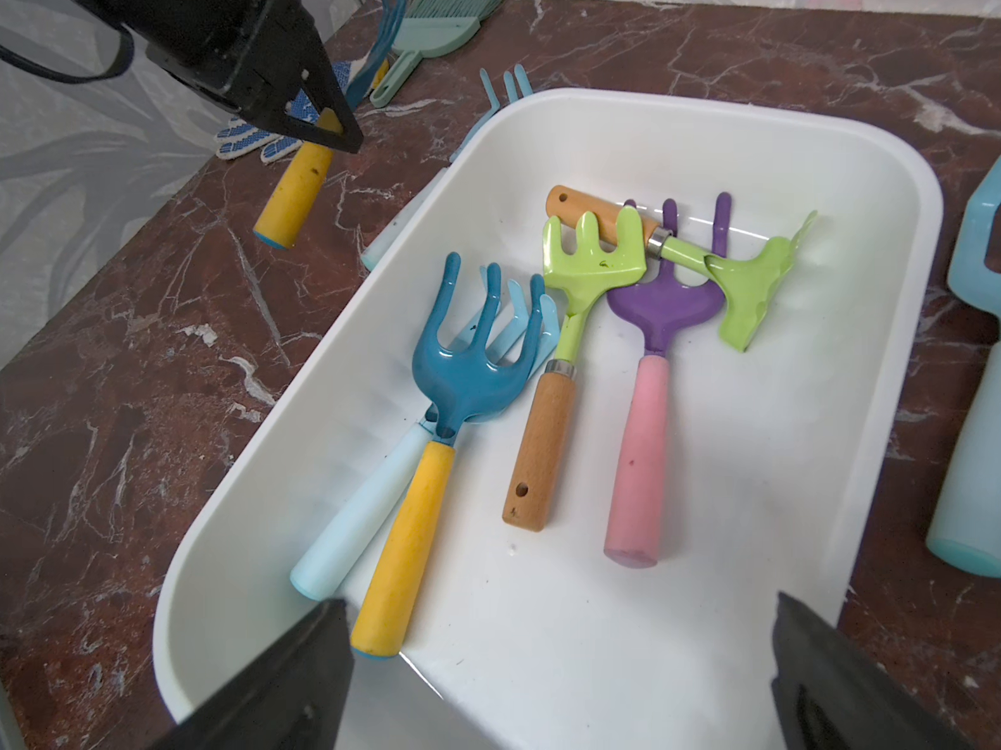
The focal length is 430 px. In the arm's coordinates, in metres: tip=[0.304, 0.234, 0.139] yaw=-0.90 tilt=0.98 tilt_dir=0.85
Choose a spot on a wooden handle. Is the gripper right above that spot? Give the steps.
Wooden handle: at (538, 463)
Going straight down, the gripper lands at: (625, 618)
Error right in the picture ~ -0.039 m
Error up in the picture ~ 0.067 m
Picture right, in the arm's axes = (cos(yaw), sin(yaw)) = (cos(-0.90), sin(-0.90)) = (0.622, -0.783)
Picture up, in the arm's axes = (-sin(yaw), cos(yaw)) = (0.783, 0.622)
Move = error right * picture right + error up * picture up = -0.039 * (0.622, -0.783) + 0.067 * (0.783, 0.622) = (0.028, 0.072) m
Target = tip + move = (0.304, 0.234) + (0.028, 0.072) = (0.332, 0.306) m
Distance to move = sqrt(0.028**2 + 0.072**2) = 0.077 m
Lined up (within 0.02 m)? 0.077 >= 0.02, so no
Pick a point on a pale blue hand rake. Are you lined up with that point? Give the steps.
Pale blue hand rake: at (977, 519)
Going straight down, the gripper lands at: (625, 618)
Error right in the picture ~ 0.145 m
Error up in the picture ~ 0.035 m
Picture right, in the arm's axes = (cos(yaw), sin(yaw)) = (cos(-0.90), sin(-0.90)) = (0.622, -0.783)
Picture up, in the arm's axes = (-sin(yaw), cos(yaw)) = (0.783, 0.622)
Move = error right * picture right + error up * picture up = 0.145 * (0.622, -0.783) + 0.035 * (0.783, 0.622) = (0.118, -0.092) m
Target = tip + move = (0.304, 0.234) + (0.118, -0.092) = (0.422, 0.142) m
Distance to move = sqrt(0.118**2 + (-0.092)**2) = 0.150 m
Lined up (within 0.02 m)? 0.150 >= 0.02, so no
